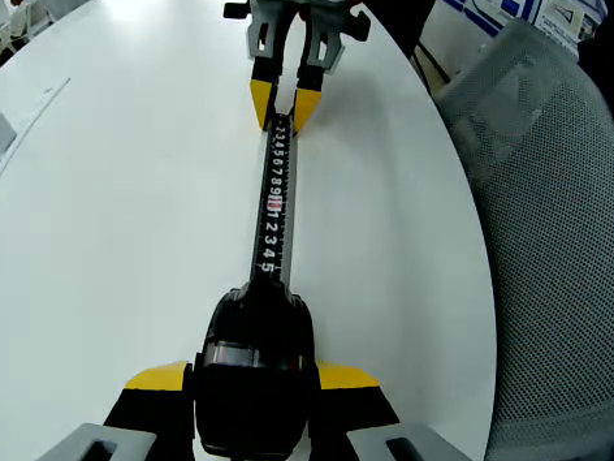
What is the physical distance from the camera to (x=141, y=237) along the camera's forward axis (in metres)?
0.19

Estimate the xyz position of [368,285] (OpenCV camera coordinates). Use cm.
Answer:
(4.6, 4.0, 19.7)

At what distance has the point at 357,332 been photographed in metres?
0.18

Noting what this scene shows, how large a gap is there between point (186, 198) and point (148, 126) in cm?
11.1

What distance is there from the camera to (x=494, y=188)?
0.26 meters

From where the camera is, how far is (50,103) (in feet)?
0.83

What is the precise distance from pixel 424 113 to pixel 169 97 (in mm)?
312

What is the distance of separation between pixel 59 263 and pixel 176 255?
114mm

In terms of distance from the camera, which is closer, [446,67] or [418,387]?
[418,387]

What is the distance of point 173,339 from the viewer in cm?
15.8

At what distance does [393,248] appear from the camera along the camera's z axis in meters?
0.21

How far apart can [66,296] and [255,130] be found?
0.744 ft

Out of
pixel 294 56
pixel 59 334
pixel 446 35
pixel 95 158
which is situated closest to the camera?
pixel 59 334

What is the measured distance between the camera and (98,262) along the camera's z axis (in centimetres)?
17.1

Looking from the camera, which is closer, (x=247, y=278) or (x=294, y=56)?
(x=247, y=278)

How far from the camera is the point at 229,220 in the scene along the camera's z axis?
0.20 m

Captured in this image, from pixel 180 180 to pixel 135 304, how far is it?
110mm

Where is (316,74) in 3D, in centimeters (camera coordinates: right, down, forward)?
(1.3, -13.2, 21.1)

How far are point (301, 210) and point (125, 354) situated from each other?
0.560 feet

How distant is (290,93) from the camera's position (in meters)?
0.29

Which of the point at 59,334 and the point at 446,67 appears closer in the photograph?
the point at 59,334

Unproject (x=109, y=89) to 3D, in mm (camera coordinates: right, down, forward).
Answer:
(-261, -198, 271)

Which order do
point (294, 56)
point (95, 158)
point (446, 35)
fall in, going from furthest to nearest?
1. point (446, 35)
2. point (294, 56)
3. point (95, 158)
